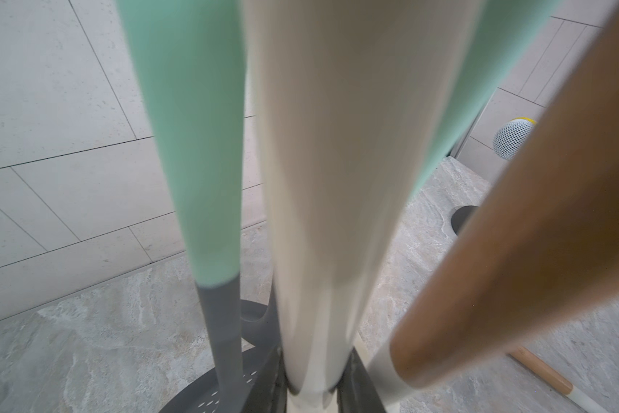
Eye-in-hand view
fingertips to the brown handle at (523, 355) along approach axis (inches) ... 6.0
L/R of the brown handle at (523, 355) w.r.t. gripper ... right
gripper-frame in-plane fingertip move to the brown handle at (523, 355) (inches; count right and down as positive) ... [11.2, 8.7]
